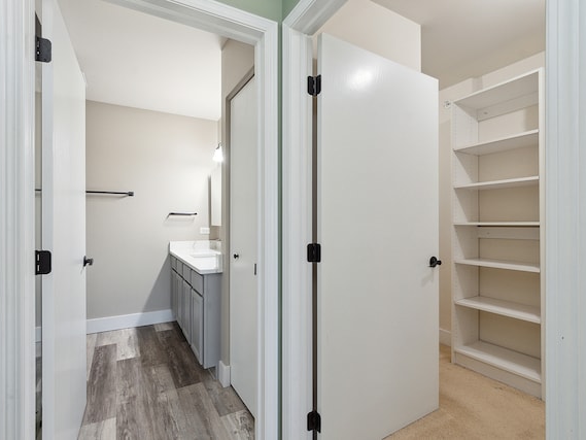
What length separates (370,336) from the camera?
61.6 inches

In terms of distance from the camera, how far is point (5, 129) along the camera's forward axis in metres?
0.86

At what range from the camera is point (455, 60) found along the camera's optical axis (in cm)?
264

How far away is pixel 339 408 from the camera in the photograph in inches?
56.6

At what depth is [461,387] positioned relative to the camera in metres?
2.23

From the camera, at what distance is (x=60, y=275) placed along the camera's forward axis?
3.88ft

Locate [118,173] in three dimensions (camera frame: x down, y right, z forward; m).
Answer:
(-0.52, -1.96, 3.34)

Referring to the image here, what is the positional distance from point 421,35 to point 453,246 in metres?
1.69

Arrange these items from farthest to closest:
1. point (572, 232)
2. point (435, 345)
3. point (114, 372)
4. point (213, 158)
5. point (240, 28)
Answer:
point (213, 158) → point (114, 372) → point (435, 345) → point (240, 28) → point (572, 232)

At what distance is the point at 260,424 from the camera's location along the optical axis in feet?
4.54

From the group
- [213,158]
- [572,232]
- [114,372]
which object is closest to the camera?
[572,232]

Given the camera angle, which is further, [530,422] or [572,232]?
[530,422]

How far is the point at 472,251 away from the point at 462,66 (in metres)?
1.65

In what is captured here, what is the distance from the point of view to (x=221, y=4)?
124 centimetres

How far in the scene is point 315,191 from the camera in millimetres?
1432

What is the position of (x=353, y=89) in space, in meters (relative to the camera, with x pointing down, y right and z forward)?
(-0.64, 0.30, 1.49)

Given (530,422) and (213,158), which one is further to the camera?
(213,158)

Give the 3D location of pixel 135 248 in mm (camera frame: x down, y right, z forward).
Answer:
(332, -1821, 3435)

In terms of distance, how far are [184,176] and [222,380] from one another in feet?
7.93

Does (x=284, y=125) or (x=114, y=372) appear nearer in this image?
(x=284, y=125)

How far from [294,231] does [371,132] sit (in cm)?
68

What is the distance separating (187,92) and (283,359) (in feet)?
9.08

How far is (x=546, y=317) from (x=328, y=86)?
3.89 ft
